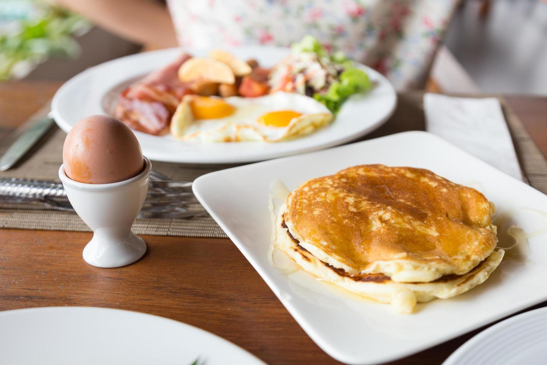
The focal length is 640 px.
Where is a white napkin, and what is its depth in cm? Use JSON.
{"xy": [473, 129], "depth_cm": 53.7}
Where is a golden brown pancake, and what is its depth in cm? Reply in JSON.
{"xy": [382, 281], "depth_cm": 33.8}
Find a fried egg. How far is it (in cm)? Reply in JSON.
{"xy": [248, 118], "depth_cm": 54.6}
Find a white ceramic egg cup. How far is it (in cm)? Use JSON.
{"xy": [110, 217], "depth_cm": 37.5}
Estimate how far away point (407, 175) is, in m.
0.403
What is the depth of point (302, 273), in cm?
35.7
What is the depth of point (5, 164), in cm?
48.3
